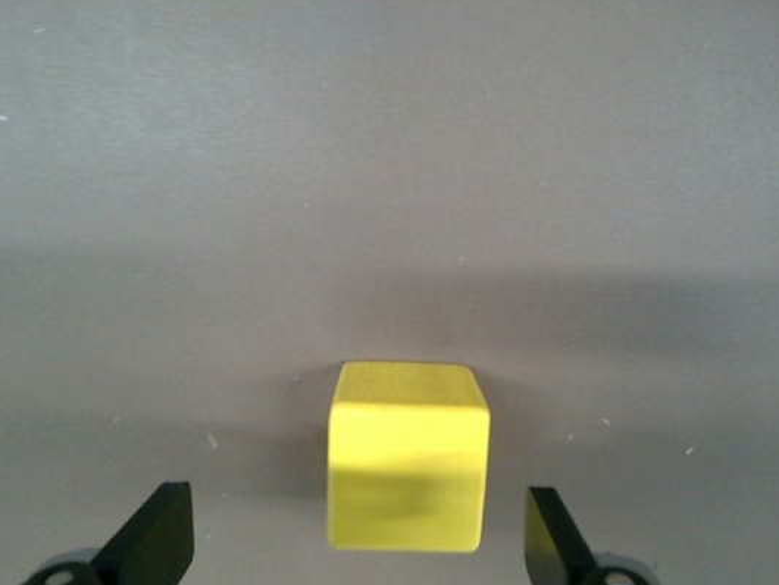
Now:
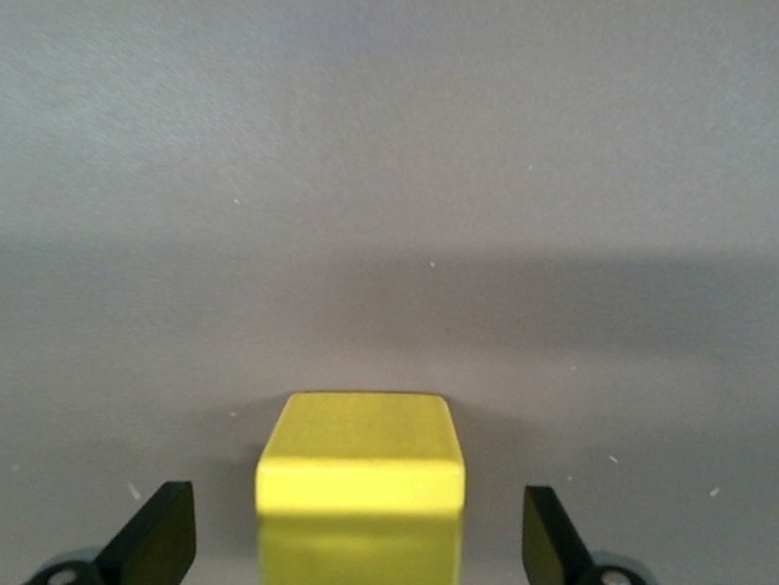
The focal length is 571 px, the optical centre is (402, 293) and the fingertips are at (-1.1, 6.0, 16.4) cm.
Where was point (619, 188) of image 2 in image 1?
[614, 200]
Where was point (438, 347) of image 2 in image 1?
[466, 326]
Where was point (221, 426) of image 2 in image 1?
[286, 388]
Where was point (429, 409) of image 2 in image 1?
[459, 375]
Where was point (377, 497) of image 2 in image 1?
[422, 434]
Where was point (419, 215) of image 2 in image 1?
[452, 219]
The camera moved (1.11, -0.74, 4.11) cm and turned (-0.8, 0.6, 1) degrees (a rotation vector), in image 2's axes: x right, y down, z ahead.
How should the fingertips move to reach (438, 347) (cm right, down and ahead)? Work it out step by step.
In image 1: (466, 326)
Lens distortion: small
Without the rotation = (466, 326) rotated by (0.8, -0.6, -1) degrees = (460, 317)
Parallax in y = 317 − 347 = -30 px
Pixels from centre = 317 − 293 = 24 px
Depth = (focal length × move down − pixels from centre × move ahead) / parallax = (571 × (-0.74) − 24 × 4.11) / (-30) = (-422.54 − 98.64) / (-30) = -521.18 / (-30) = 17.4 cm
Right of the camera = (x − centre x) × depth / focal length = (438 − 402) × 17.4 / 571 = 1.1 cm
Down from the camera = (y − centre y) × depth / focal length = (347 − 293) × 17.4 / 571 = 1.6 cm
Offset = (right, down, depth) − fingertips = (1.1, 1.6, 17.4) − (-1.1, 6.0, 16.4) = (2.2, -4.4, 1.0) cm
Between the fingers? no
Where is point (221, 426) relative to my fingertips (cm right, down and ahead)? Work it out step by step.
In image 1: (286, 388)
Lens distortion: small
Without the rotation = (286, 388) rotated by (0.8, -0.6, -1) degrees = (282, 382)
Parallax in x = 282 − 221 = 61 px
Pixels from centre = 282 − 402 = -120 px
Depth = (focal length × move right − pixels from centre × move ahead) / parallax = (571 × 1.11 − (-120) × 4.11) / 61 = (633.81 − (-493.2)) / 61 = 1127.01 / 61 = 18.5 cm
Right of the camera = (x − centre x) × depth / focal length = (221 − 402) × 18.5 / 571 = -5.9 cm
Down from the camera = (y − centre y) × depth / focal length = (426 − 293) × 18.5 / 571 = 4.3 cm
Offset = (right, down, depth) − fingertips = (-5.9, 4.3, 18.5) − (-1.1, 6.0, 16.4) = (-4.8, -1.7, 2.1) cm
Between the fingers? no
